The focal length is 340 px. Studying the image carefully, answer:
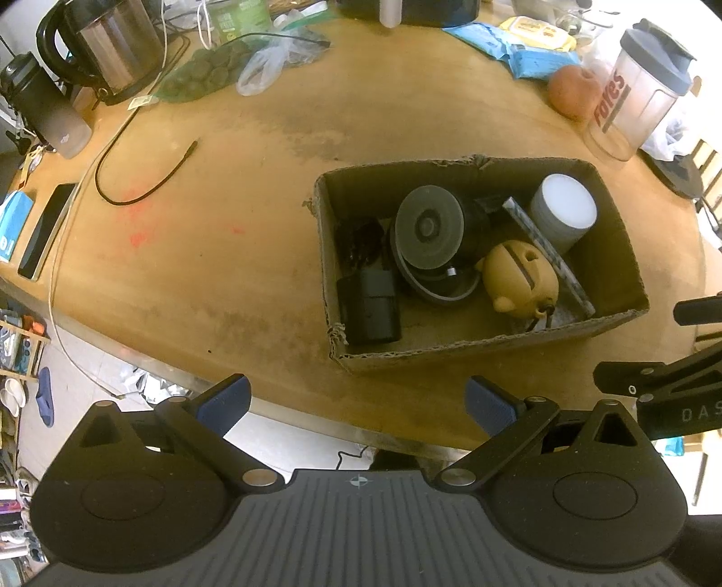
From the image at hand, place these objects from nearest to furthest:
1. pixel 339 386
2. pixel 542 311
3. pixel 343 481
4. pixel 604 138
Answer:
pixel 343 481 < pixel 542 311 < pixel 339 386 < pixel 604 138

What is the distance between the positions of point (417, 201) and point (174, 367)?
0.792ft

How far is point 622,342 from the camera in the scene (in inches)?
9.54

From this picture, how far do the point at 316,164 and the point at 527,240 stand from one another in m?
0.21

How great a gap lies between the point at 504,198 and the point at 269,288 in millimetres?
208

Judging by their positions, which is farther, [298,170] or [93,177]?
[93,177]

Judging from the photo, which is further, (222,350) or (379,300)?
(222,350)

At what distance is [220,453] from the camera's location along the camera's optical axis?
0.07m

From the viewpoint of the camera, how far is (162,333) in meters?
0.27

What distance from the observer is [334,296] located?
21.2cm

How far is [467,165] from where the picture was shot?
0.23 metres

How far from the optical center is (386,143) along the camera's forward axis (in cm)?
32.1

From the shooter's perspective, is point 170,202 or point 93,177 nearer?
point 170,202

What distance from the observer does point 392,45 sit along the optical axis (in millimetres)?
389

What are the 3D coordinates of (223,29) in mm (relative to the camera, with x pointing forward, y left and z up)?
(380, 219, 444)

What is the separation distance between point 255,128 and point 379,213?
0.20m

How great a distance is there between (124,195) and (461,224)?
1.270 ft

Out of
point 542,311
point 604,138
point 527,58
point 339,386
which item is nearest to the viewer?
point 542,311

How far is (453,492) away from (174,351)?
0.909ft

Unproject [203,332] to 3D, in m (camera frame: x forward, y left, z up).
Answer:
(0.268, 0.134, -0.027)

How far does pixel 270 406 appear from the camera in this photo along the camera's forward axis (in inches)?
9.74

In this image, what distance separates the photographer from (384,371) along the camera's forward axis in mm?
250

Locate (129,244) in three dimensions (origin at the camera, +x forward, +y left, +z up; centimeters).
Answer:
(30.4, 25.1, 6.2)
